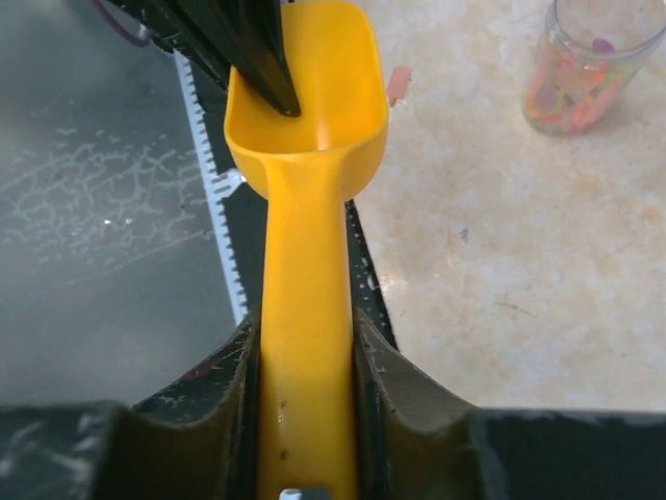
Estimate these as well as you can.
point (x=566, y=225) vs point (x=264, y=307) depth delta	23.3 cm
point (x=399, y=151) behind point (x=327, y=86) (depth)	18.7 cm
point (x=264, y=307) → point (x=484, y=257) length	28.2 cm
less depth (point (x=52, y=265) vs point (x=484, y=257))	Point (x=484, y=257)
